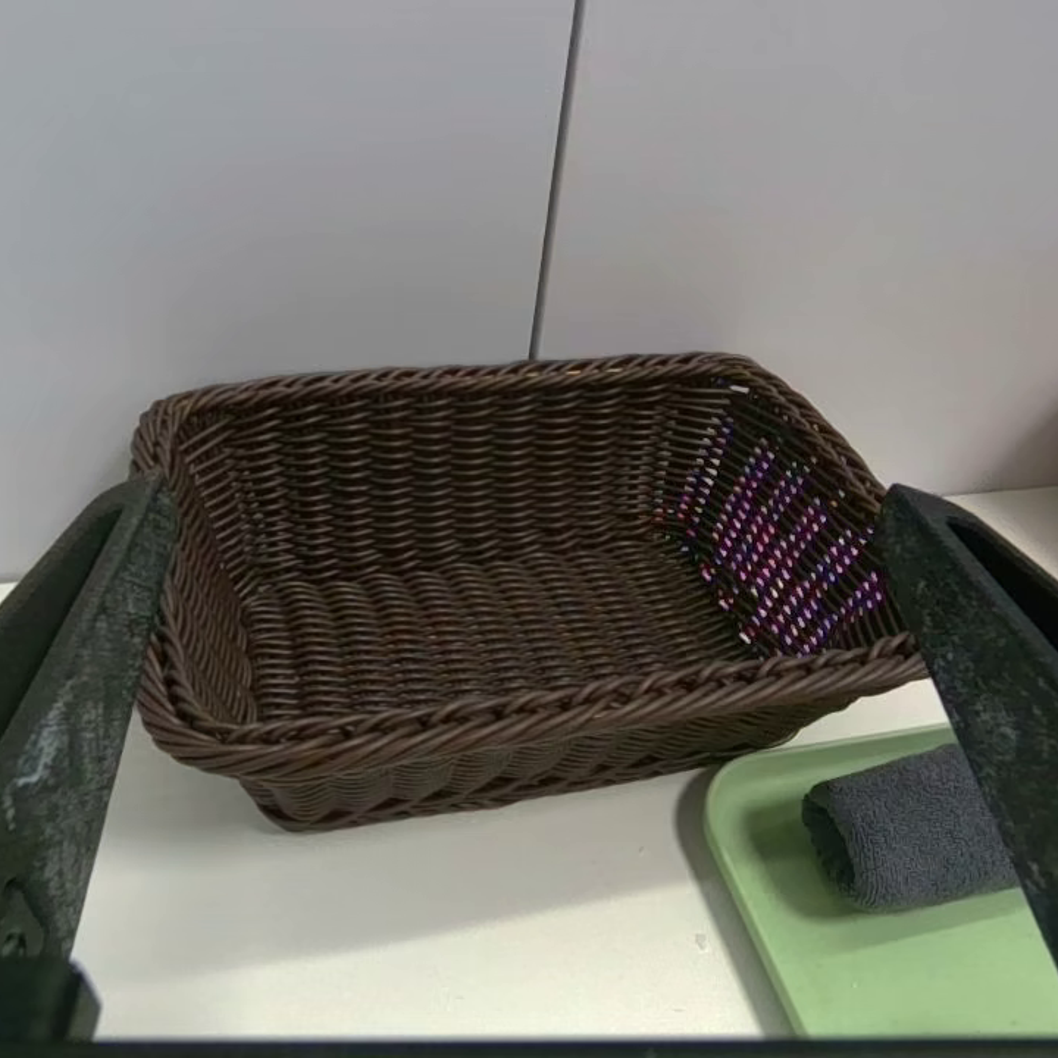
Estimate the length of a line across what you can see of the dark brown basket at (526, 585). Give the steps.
Actual span: about 18.7 cm
Edges: (489, 368), (544, 794)
Span in pixels = sqrt((544 - 489)^2 + (794 - 368)^2) = 430 px
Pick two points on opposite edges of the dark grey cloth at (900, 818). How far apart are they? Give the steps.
Actual span: about 4.9 cm
Edges: (884, 765), (926, 905)
Span in pixels = sqrt((926 - 884)^2 + (905 - 765)^2) = 146 px
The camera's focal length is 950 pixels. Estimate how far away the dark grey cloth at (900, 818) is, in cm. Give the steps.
Distance = focal length * actual span / span in pixels = 950 * 4.9 / 146 = 31.9 cm
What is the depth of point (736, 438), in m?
0.458
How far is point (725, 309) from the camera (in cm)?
44.9
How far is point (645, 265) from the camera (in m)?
0.425
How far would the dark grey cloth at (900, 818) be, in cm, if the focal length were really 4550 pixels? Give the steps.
Distance = focal length * actual span / span in pixels = 4550 * 4.9 / 146 = 152.7 cm
